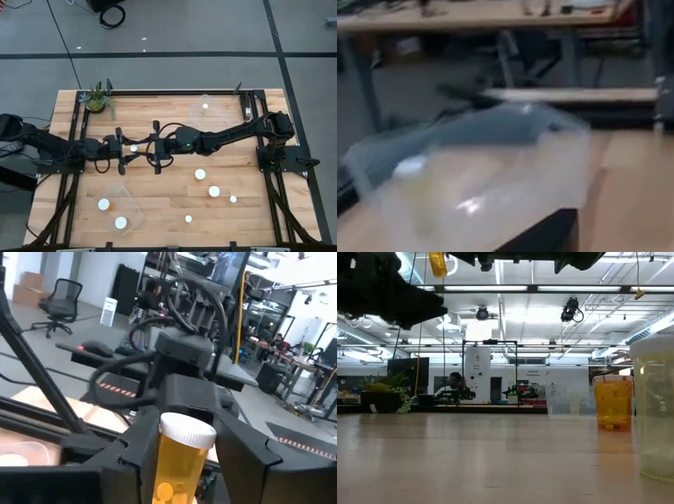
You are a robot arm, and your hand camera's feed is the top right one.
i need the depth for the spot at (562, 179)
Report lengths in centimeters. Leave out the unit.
47

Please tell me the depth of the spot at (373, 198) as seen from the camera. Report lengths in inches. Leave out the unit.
17

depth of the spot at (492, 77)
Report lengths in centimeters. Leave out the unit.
409

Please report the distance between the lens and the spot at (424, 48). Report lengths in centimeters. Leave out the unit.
524

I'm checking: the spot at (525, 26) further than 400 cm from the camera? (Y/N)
N

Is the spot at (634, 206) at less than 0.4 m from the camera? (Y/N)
N

